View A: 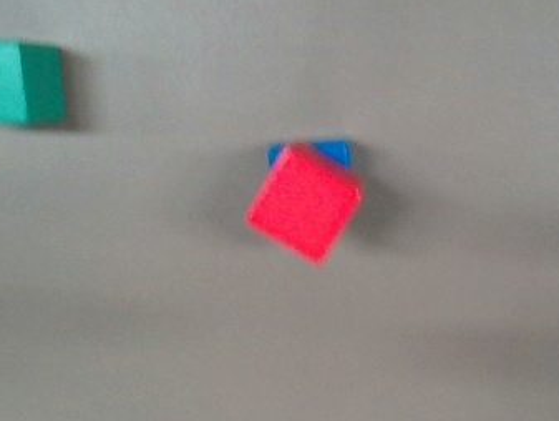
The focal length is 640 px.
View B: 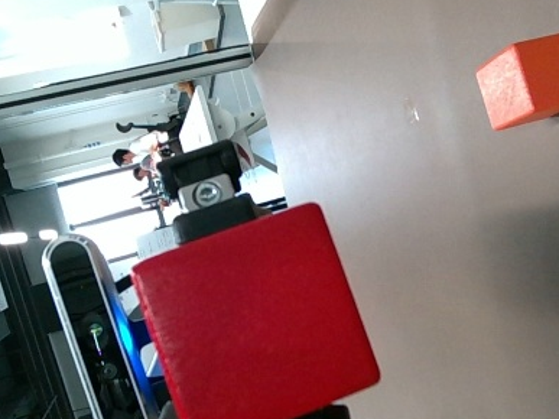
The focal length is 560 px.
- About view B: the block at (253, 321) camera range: 15.9 cm.
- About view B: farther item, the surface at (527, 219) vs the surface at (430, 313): The surface at (430, 313).
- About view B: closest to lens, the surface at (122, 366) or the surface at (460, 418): The surface at (122, 366).
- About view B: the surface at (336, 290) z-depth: 15.8 cm.
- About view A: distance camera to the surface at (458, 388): 46.0 cm.
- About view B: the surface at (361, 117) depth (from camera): 74.4 cm.
